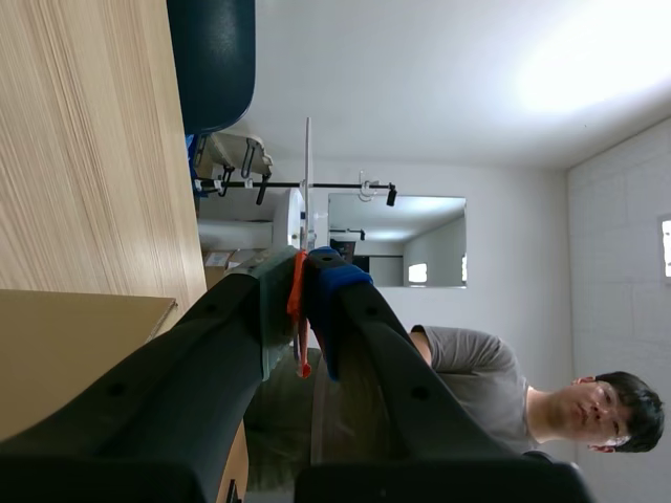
**Question:** Is the camera closer to point (26,197) than to point (114,232)? Write 1 for yes and 0 for no.
**Answer:** 1

**Question:** Which of point (608,346) and point (432,243) is at the greater distance from the camera?
**Answer:** point (432,243)

**Question:** I need to know: is point (581,52) nearer the camera than point (455,157) is? Write 1 for yes and 0 for no.
**Answer:** 1

**Question:** Depth reading at point (431,241) (meters)?
**Answer:** 2.72 m

